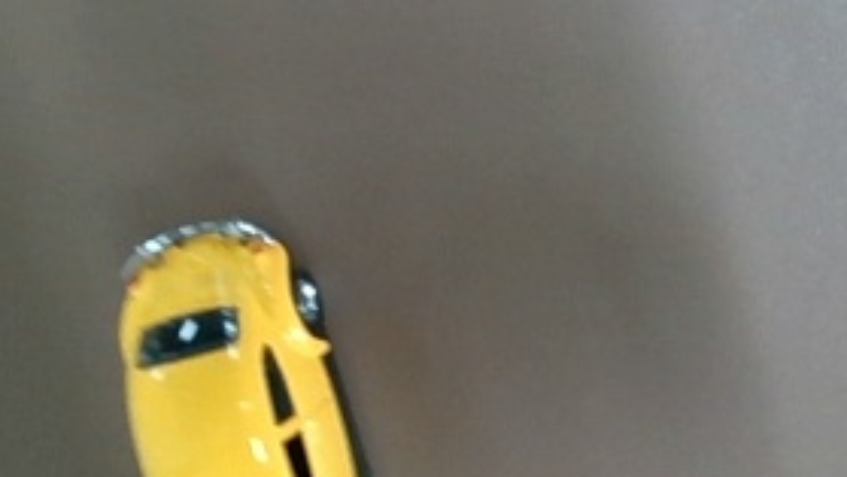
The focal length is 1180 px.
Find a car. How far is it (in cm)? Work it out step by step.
Pixel: (256, 432)
Opposite edges: (142, 466), (345, 405)
Apparent span = √((345 - 142)² + (466 - 405)²) = 212 px
Actual span ≈ 5.0 cm
Distance from the camera = focal length · actual span / apparent span = 1180 · 5.0 / 212 = 27.8 cm
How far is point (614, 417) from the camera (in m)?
0.300
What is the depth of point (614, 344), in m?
0.298
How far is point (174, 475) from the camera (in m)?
0.274
